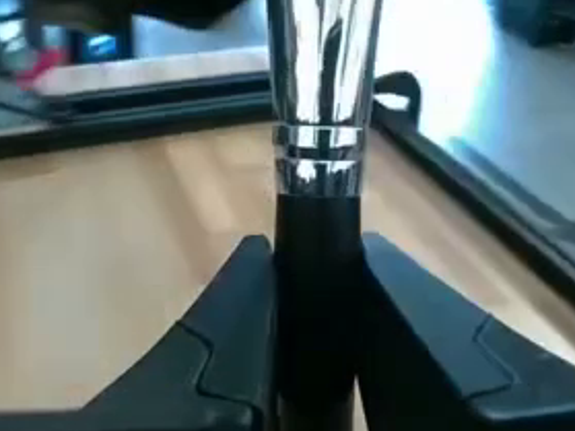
Measured from the camera, the silver ferrule at (324, 17) is 8.4 cm away.
The range from the camera to the spot at (25, 312) is 39.1 cm.
From where the picture was taken, the spot at (186, 217) is about 47.9 cm away.
Judging by eye, the spot at (178, 256) is 44.2 cm from the camera.
In this photo, of the spot at (64, 100) and the spot at (149, 217), the more distant one is the spot at (64, 100).
From the lens, the spot at (118, 153) is about 55.1 cm away.
The range from the camera to the spot at (458, 242) is 47.0 cm.
The distance separating the spot at (64, 100) and the silver ferrule at (324, 17) is roughly 54.7 cm.
